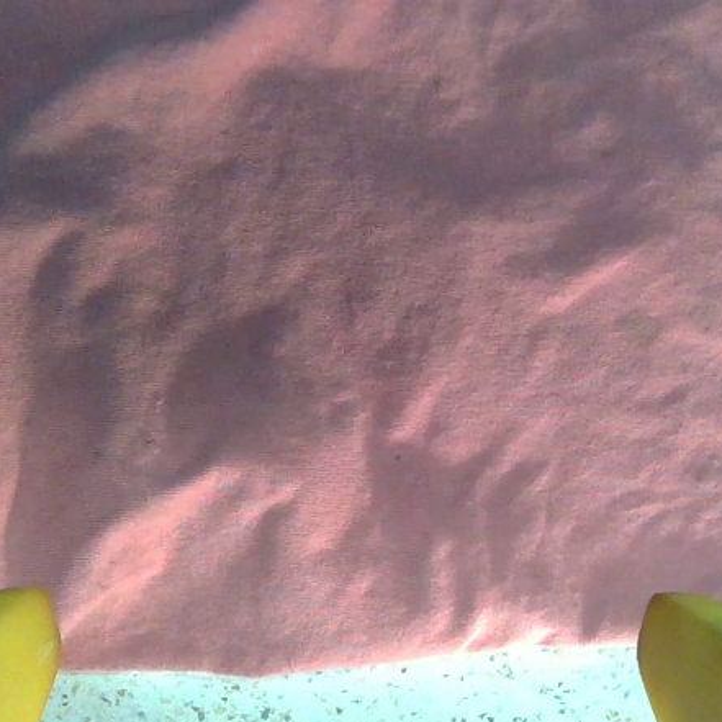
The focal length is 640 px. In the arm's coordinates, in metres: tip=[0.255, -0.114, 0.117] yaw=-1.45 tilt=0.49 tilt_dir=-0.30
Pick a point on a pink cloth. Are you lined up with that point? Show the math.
Pink cloth: at (302, 334)
Where the gripper would land: (273, 493)
Gap right in the picture ~ 0.009 m
Gap up in the picture ~ 0.048 m
Picture right, in the arm's axes = (cos(yaw), sin(yaw)) = (cos(-1.45), sin(-1.45)) = (0.121, -0.993)
Picture up, in the arm's axes = (-sin(yaw), cos(yaw)) = (0.993, 0.121)
Move = gap right * picture right + gap up * picture up = 0.009 * (0.121, -0.993) + 0.048 * (0.993, 0.121) = (0.049, -0.003) m
Goal = tip + move = (0.255, -0.114) + (0.049, -0.003) = (0.304, -0.117) m
Distance to move = sqrt(0.049**2 + (-0.003)**2) = 0.049 m
Lined up (within 0.02 m)? 0.049 >= 0.02, so no
